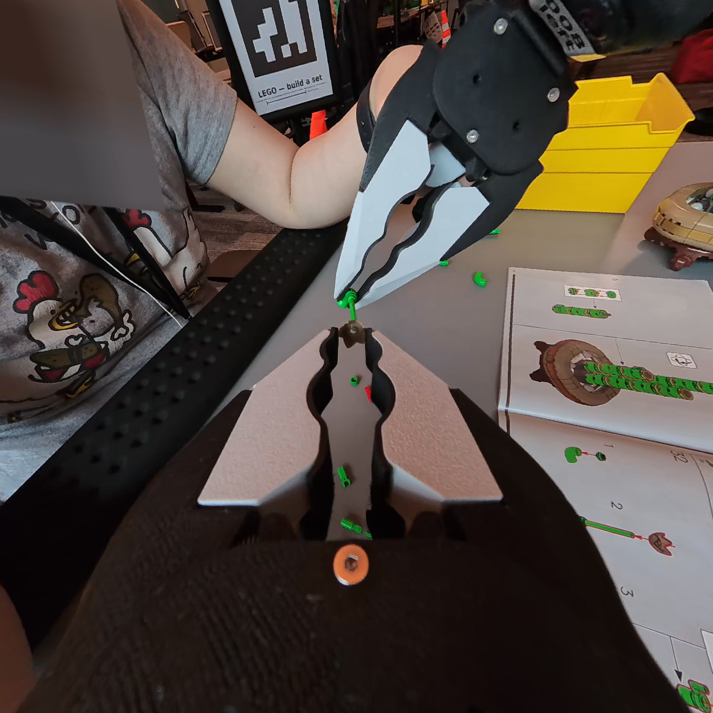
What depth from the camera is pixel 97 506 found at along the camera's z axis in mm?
212

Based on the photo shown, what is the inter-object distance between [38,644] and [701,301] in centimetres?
56.7

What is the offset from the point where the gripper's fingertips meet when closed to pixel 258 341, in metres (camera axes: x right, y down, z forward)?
(-0.102, -0.003, 0.163)

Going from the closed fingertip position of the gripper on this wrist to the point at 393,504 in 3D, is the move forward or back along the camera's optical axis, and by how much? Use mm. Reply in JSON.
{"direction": "back", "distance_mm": 79}

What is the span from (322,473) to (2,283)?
0.317 metres

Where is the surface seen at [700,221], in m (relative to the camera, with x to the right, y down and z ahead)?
(0.317, -0.124, 0.275)

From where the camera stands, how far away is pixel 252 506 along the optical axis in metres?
0.063

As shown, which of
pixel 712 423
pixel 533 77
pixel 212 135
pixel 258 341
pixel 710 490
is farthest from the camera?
pixel 212 135

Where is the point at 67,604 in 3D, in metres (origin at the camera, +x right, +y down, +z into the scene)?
(-0.186, 0.160, 0.192)

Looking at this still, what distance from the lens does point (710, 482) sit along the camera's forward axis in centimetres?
17.8

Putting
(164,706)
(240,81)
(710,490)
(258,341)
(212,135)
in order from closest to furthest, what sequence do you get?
(164,706) → (710,490) → (258,341) → (212,135) → (240,81)

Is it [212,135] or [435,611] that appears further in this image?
[212,135]

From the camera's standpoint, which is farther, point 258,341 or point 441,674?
point 258,341

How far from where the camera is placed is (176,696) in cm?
3.8

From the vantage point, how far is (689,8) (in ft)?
0.260

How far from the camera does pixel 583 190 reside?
1.254 feet

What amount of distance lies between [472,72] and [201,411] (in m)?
0.293

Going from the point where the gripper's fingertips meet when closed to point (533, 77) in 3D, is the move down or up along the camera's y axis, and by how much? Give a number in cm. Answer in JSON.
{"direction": "up", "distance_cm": 12.3}

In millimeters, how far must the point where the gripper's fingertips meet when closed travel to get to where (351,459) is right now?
120

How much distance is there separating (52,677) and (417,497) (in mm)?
63

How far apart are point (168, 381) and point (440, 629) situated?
302mm

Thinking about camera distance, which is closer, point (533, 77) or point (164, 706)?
point (164, 706)

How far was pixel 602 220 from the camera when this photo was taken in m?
0.385

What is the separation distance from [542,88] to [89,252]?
364 mm

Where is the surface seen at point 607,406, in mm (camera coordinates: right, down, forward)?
(186, 37, 222)

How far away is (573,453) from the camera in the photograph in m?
0.202

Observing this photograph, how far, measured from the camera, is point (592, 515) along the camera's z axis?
0.599 ft
